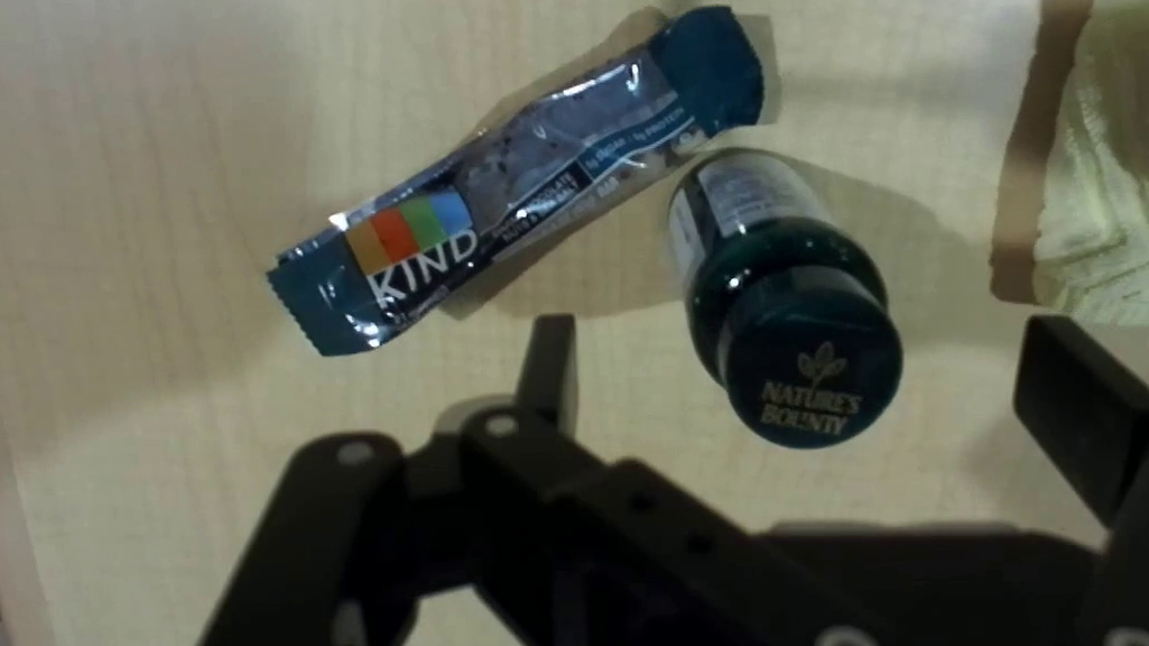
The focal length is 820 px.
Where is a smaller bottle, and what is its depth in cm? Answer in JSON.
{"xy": [786, 302], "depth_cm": 17.4}
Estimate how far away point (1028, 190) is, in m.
0.28
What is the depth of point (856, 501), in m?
0.33
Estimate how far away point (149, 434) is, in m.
0.30
